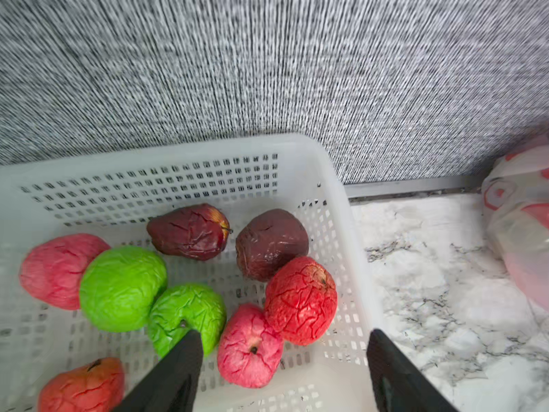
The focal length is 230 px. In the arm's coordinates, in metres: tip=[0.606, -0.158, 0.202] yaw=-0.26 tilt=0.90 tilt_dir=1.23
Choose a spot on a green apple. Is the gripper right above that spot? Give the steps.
Green apple: pixel (189, 306)
Going straight down, the gripper lands at: (267, 329)
Gap right in the picture ≈ -0.069 m
Gap up in the picture ≈ 0.018 m
Picture right, in the arm's axes = (cos(yaw), sin(yaw)) = (cos(-0.26), sin(-0.26)) = (0.966, -0.257)
Picture up, in the arm's axes = (-sin(yaw), cos(yaw)) = (0.257, 0.966)
Move = gap right · picture right + gap up · picture up = -0.069 · (0.966, -0.257) + 0.018 · (0.257, 0.966) = (-0.062, 0.035) m
Goal = tip + move = (0.606, -0.158) + (-0.062, 0.035) = (0.544, -0.123) m
Length of the move = √((-0.062)² + 0.035²) = 0.071 m
Lined up (within 0.02 m)? 0.071 ≥ 0.02, so no
